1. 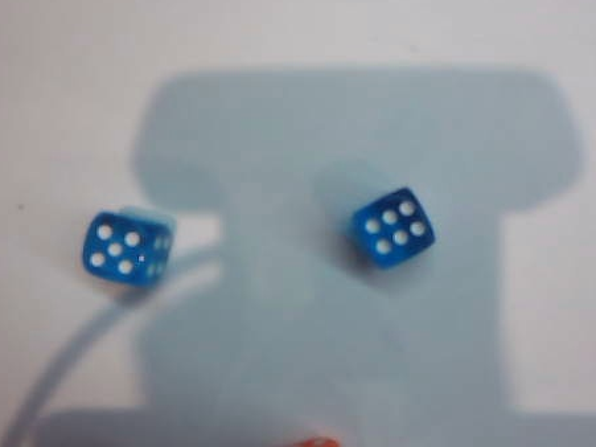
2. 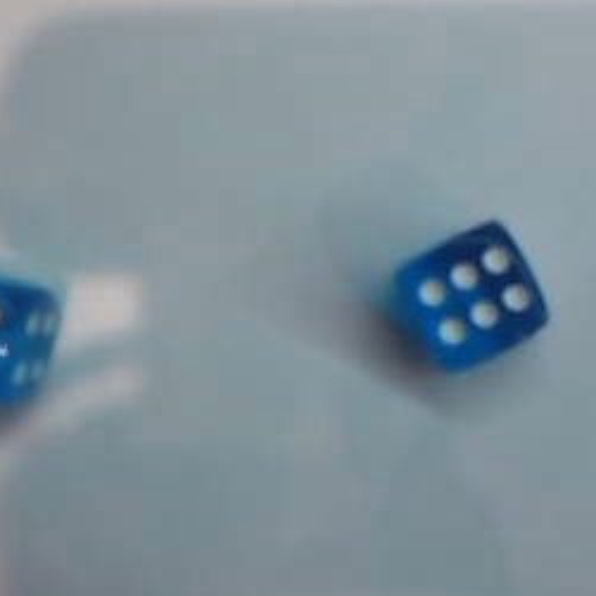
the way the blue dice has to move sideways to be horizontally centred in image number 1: left.
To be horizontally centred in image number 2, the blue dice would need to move left.
